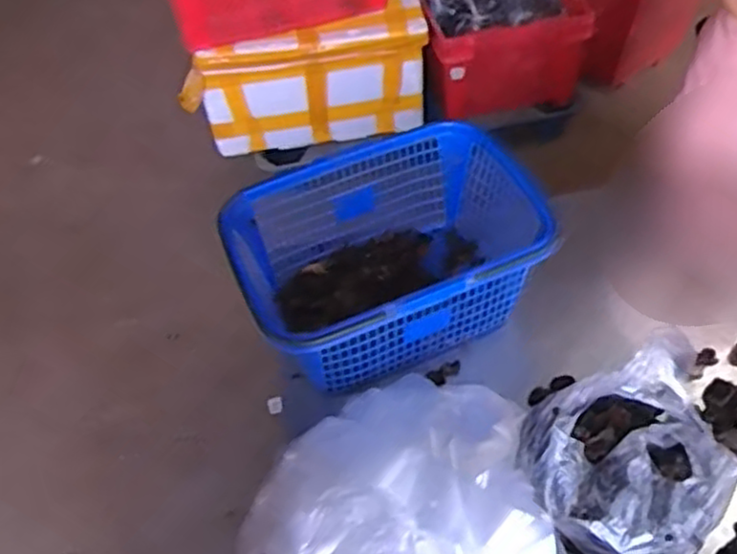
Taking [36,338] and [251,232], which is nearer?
[251,232]

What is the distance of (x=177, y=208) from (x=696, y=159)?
1.438 m

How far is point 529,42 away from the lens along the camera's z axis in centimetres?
196.9

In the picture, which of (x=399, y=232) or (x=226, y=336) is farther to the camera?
(x=226, y=336)

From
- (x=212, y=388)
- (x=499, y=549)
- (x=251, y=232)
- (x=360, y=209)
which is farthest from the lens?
(x=212, y=388)

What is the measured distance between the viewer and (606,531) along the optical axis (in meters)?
0.671

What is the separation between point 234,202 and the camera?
81.9cm

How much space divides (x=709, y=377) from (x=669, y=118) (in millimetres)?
403

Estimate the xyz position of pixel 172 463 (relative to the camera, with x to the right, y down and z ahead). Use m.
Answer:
(-0.447, 0.425, 1.683)

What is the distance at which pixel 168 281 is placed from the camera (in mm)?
1944

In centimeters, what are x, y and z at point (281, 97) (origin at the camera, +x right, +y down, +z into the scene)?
(-23.7, -49.0, 196.8)

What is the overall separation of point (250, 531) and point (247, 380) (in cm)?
107.8

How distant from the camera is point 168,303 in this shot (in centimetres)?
191.1

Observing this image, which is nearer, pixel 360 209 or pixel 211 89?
pixel 360 209

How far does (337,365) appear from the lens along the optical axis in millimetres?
778

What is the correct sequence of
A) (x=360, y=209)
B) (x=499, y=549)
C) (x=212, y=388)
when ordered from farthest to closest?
(x=212, y=388) > (x=360, y=209) > (x=499, y=549)

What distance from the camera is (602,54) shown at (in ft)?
7.586

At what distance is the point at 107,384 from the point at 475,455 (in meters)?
1.321

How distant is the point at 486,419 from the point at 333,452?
172 millimetres

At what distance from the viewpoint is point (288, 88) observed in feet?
6.398

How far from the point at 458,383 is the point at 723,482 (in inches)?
11.24

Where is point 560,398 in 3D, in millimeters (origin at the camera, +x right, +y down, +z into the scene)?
(206, 130, 776)

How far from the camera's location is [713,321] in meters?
0.887
